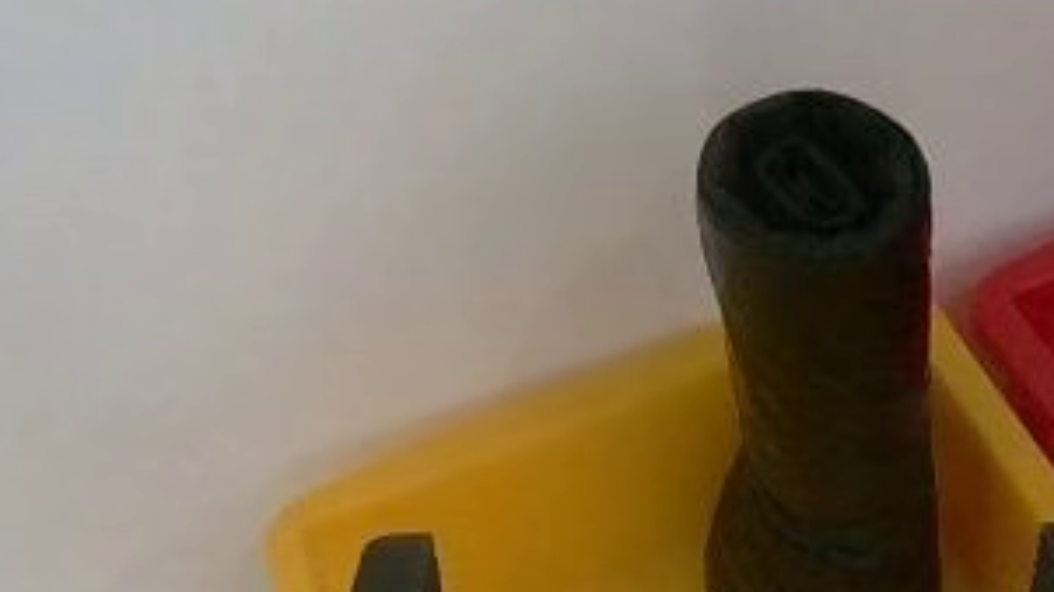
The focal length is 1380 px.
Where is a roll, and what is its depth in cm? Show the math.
Position in the image: (821, 411)
Edge pixels: (733, 390), (929, 386)
Span in the image = √((929 − 733)² + (390 − 386)²) = 196 px
True span ≈ 4.0 cm
Depth = focal length × true span / span in the image = 1380 × 4.0 / 196 = 28.2 cm
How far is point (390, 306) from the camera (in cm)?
33.4
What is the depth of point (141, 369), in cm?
32.5
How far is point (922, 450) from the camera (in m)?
0.31
